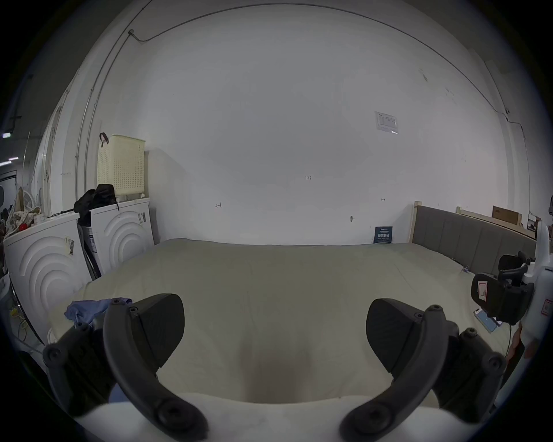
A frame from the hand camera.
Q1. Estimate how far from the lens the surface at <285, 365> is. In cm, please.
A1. The camera is 28.0 centimeters from the surface at <285, 365>.

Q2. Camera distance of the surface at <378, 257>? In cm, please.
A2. Around 82.6 centimeters.

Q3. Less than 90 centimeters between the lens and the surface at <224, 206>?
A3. nope

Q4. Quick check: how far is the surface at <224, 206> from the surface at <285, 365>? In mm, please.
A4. About 1040 millimeters, straight-line.

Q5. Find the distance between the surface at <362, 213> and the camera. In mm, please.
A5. Estimated at 1110 millimeters.

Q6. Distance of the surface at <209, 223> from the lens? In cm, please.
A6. Approximately 116.5 centimeters.

